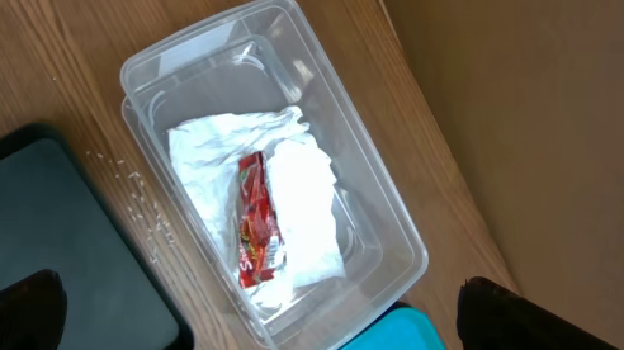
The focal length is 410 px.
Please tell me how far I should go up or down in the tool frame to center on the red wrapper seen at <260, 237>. down by 19.0 cm
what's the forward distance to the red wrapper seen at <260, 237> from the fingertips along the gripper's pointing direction 26.1 cm
